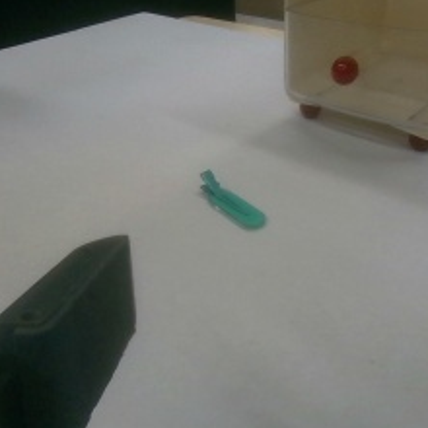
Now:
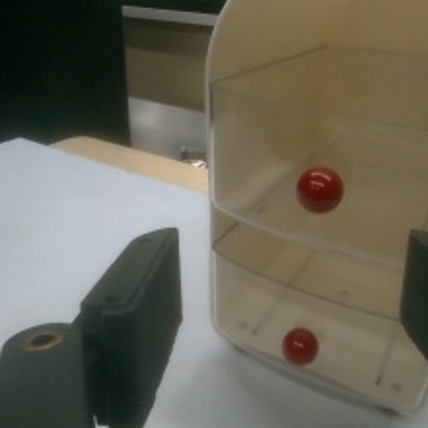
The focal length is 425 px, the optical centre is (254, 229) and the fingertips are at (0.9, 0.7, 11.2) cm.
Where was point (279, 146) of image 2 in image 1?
out of view
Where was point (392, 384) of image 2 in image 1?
[422, 122]
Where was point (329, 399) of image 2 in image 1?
[373, 144]
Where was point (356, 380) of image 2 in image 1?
[394, 117]
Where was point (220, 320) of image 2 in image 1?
[292, 83]
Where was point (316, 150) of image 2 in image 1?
out of view
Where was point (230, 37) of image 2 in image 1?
out of view
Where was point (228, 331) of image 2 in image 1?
[297, 91]
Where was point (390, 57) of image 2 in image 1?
out of view
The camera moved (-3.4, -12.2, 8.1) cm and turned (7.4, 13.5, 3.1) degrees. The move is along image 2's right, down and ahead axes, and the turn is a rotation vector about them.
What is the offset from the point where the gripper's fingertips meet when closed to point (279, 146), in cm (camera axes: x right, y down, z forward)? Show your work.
In image 1: out of view, so can't triangulate
Estimated depth ~ 26.2 cm
Right of the camera = (x - centre x) * depth / focal length = (279 - 254) * 26.2 / 425 = 1.5 cm
Down from the camera = (y - centre y) * depth / focal length = (146 - 229) * 26.2 / 425 = -5.1 cm
Offset = (right, down, depth) - fingertips = (1.5, -5.1, 26.2) - (0.9, 0.7, 11.2) = (0.6, -5.8, 15.0) cm
Between the fingers? no
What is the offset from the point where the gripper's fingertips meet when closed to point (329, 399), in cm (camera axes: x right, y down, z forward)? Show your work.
In image 1: (373, 144)
Lens distortion: small
Without the rotation = (373, 144) rotated by (-7.4, -13.5, -3.1) degrees = (266, 199)
Shift in y = 199 - 399 = -200 px
Pixels from centre = 199 - 229 = -30 px
Depth = (focal length * move down - pixels from centre * move ahead) / shift = (425 * (-12.2) - (-30) * 8.1) / (-200) = (-5185 - (-243)) / (-200) = -4942 / (-200) = 24.7 cm
Right of the camera = (x - centre x) * depth / focal length = (329 - 254) * 24.7 / 425 = 4.4 cm
Down from the camera = (y - centre y) * depth / focal length = (399 - 229) * 24.7 / 425 = 9.9 cm
Offset = (right, down, depth) - fingertips = (4.4, 9.9, 24.7) - (0.9, 0.7, 11.2) = (3.5, 9.2, 13.5) cm
Between the fingers? no
